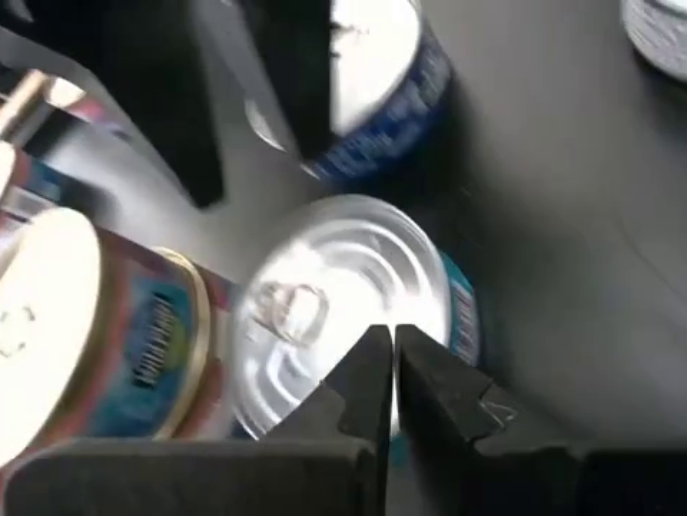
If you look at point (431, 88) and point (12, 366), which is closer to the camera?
point (12, 366)

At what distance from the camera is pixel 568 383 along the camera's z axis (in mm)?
132

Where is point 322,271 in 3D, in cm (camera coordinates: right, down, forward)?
(-0.6, 0.4, 14.2)

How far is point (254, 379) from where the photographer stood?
0.137 m

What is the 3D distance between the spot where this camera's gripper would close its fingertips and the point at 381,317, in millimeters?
17

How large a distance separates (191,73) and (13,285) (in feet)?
0.339

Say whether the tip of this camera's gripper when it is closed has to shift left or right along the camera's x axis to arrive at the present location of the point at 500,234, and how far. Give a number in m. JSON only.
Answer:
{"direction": "right", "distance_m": 0.043}

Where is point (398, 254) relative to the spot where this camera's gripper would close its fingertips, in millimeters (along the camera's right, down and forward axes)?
(4, -21, 21)

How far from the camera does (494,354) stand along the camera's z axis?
0.147 meters

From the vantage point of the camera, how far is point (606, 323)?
133mm

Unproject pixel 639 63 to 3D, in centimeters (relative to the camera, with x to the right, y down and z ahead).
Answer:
(10.0, -6.5, 15.4)

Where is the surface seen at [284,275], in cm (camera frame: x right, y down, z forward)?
(-1.9, 0.6, 14.8)

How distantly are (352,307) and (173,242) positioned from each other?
0.561 ft

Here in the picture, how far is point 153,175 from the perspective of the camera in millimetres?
308

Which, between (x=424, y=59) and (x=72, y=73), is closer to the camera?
(x=72, y=73)

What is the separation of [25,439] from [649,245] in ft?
0.608

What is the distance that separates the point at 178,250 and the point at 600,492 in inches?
10.06

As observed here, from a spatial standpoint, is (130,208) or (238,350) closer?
(238,350)

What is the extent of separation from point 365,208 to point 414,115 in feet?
0.202

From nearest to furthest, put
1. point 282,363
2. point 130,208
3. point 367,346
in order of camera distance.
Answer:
point 367,346 → point 282,363 → point 130,208

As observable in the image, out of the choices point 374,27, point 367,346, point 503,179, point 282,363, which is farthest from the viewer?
point 374,27

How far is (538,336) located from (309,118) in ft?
0.311

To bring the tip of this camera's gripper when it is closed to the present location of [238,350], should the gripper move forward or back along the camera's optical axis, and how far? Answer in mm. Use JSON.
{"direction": "forward", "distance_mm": 37}

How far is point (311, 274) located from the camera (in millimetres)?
144

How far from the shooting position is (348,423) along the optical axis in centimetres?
6.1

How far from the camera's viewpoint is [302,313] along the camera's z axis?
0.139 meters

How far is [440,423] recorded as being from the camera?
68 mm
